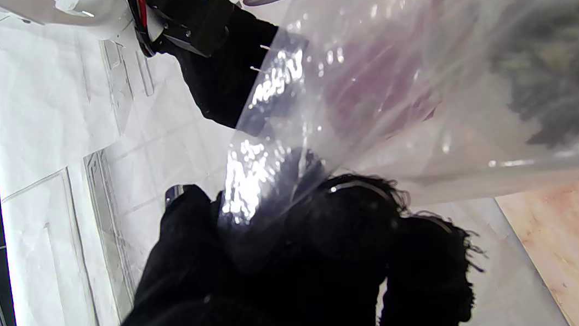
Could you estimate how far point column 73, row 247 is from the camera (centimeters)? 57.3cm.
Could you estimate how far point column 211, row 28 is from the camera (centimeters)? 21.2cm.
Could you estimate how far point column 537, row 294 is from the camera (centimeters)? 44.6cm.
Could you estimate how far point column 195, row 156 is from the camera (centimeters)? 56.6cm.
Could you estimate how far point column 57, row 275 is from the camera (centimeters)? 56.6cm.
